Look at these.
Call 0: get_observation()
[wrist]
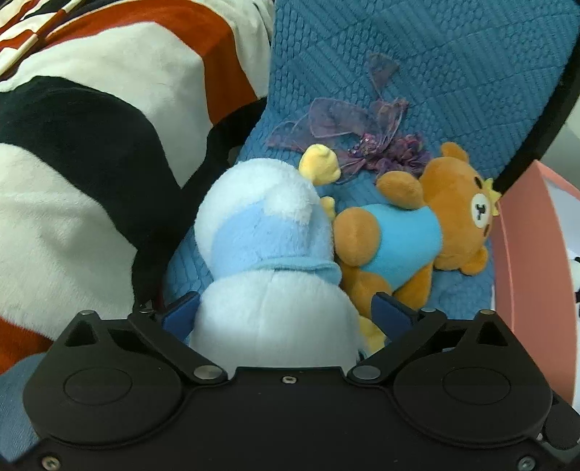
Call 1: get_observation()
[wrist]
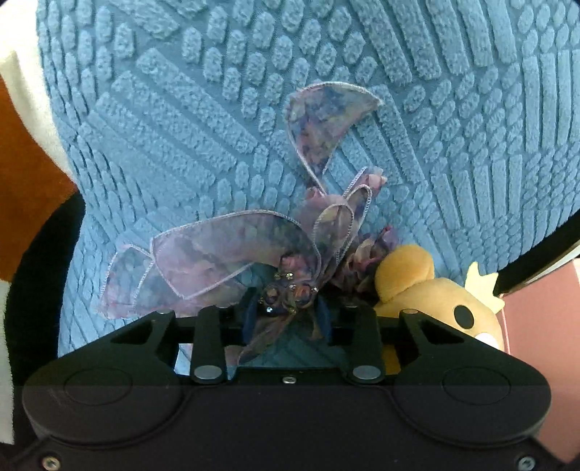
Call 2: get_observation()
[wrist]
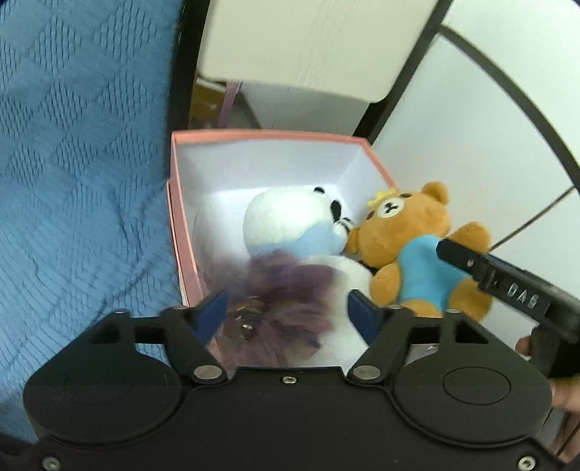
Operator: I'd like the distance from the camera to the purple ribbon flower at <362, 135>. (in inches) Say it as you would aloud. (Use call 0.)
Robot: Thirteen inches.
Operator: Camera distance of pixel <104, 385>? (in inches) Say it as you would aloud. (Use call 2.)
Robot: Two inches.
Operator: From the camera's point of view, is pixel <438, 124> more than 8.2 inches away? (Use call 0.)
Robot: Yes.
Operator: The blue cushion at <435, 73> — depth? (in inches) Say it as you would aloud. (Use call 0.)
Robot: Ten inches.
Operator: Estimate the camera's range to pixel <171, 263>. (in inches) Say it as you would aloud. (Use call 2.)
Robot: Fourteen inches.
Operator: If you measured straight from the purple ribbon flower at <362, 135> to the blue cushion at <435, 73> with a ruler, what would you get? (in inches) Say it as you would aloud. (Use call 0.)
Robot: Five inches.
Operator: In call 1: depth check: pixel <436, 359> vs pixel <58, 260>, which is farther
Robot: Pixel <58, 260>.
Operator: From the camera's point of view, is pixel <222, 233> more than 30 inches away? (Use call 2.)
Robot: No.
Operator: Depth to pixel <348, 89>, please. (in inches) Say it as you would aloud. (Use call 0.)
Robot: Twelve inches.
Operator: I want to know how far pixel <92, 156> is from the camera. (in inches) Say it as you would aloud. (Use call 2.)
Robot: Twelve inches.
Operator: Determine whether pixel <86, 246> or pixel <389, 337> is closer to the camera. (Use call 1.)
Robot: Pixel <389, 337>.
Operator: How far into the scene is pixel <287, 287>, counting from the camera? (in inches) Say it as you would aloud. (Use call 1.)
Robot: Five inches.
